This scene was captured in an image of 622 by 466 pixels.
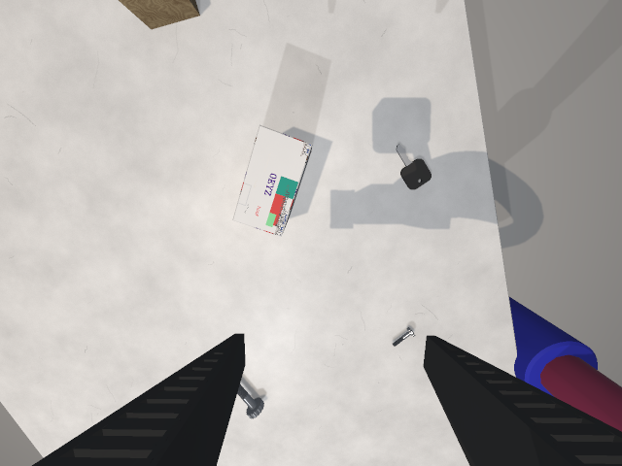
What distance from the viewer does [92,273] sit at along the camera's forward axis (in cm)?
30.2

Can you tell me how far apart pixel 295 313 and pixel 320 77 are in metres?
0.264

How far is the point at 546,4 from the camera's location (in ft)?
2.532

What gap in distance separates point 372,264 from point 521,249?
97.3 cm

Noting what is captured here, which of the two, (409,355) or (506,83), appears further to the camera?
(506,83)

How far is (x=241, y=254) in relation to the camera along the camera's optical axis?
0.298 metres

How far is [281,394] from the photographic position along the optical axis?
34.7cm

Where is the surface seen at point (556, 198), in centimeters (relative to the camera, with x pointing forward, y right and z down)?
(91.4, 87.9, -12.4)

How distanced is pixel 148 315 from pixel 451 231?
0.378 metres

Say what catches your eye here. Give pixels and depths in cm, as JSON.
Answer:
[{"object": "bolt", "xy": [403, 337], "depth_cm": 31.7}, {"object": "key", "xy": [413, 170], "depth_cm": 27.3}, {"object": "box", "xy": [272, 181], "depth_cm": 20.0}]

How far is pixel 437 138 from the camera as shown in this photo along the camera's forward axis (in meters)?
0.269

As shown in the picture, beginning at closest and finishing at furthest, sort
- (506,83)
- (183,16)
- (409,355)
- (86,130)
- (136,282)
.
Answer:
1. (183,16)
2. (86,130)
3. (136,282)
4. (409,355)
5. (506,83)

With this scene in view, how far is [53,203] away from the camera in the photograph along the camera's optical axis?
0.282m

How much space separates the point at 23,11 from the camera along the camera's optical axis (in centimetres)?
23.9

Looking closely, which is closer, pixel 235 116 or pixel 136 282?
pixel 235 116

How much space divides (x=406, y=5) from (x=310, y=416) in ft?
1.620

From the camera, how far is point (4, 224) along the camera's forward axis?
11.33 inches

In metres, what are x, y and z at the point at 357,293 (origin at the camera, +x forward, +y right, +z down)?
(0.311, 0.056, 0.074)
